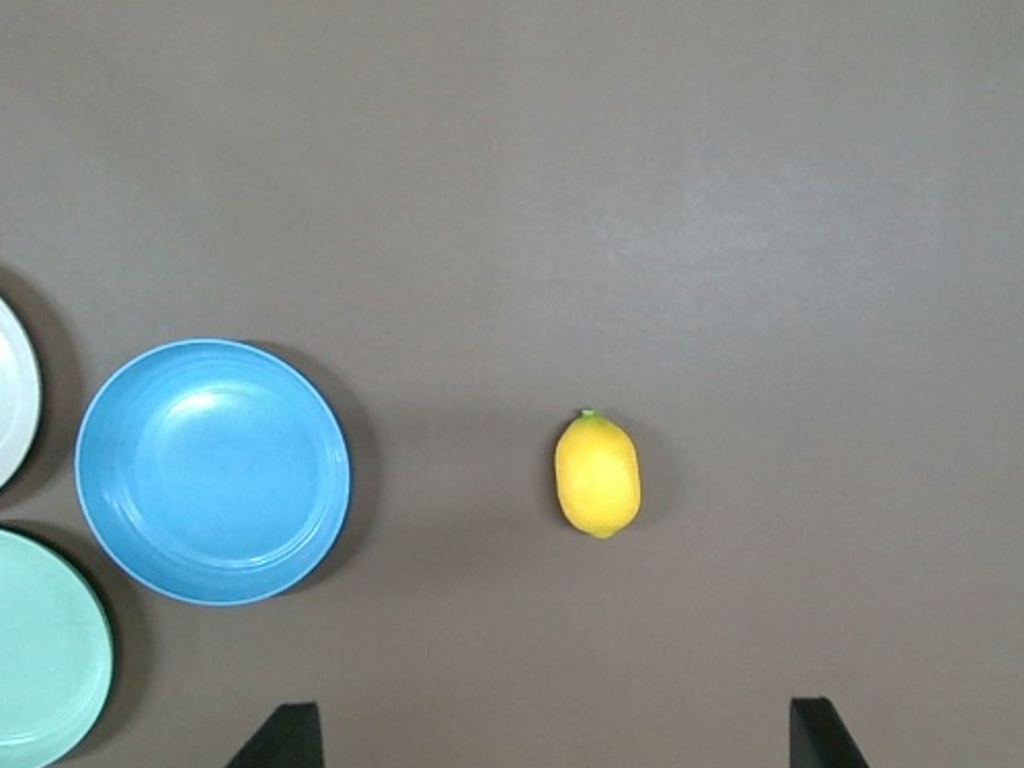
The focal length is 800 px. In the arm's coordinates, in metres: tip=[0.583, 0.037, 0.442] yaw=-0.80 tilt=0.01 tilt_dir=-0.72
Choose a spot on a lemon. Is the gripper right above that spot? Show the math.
Lemon: pixel (598, 479)
Spot straight below the gripper: (582, 444)
Gap right in the picture ≈ 0.010 m
Gap up in the picture ≈ -0.023 m
Picture right, in the arm's axes = (cos(yaw), sin(yaw)) = (cos(-0.80), sin(-0.80)) = (0.697, -0.717)
Picture up, in the arm's axes = (-sin(yaw), cos(yaw)) = (0.717, 0.697)
Move = gap right * picture right + gap up * picture up = 0.010 * (0.697, -0.717) + (-0.023) * (0.717, 0.697) = (-0.010, -0.023) m
Goal = tip + move = (0.583, 0.037) + (-0.010, -0.023) = (0.573, 0.014) m
Length of the move = sqrt((-0.010)^2 + (-0.023)^2) = 0.025 m
Lined up (within 0.02 m)? 0.025 >= 0.02, so no
